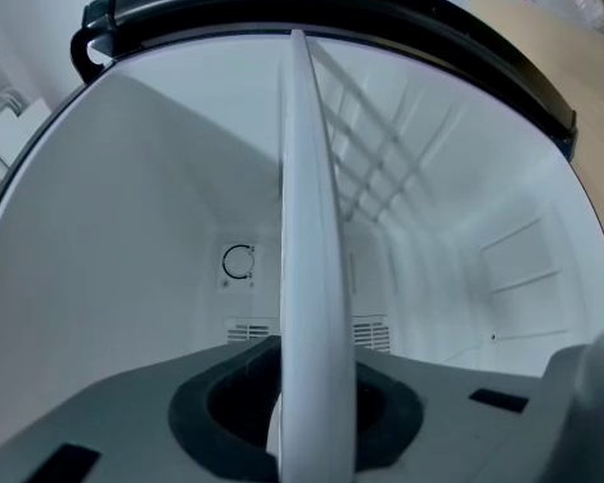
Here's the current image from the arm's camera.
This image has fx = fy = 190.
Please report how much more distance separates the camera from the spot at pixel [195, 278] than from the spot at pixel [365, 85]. 0.062 m
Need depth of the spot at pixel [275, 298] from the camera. 0.213 m
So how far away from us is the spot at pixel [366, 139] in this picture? 0.139 m
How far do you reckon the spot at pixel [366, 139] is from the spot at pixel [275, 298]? 0.182 m
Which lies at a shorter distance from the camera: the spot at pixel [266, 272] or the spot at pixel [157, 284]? the spot at pixel [157, 284]
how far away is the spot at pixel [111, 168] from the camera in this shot 0.095 m
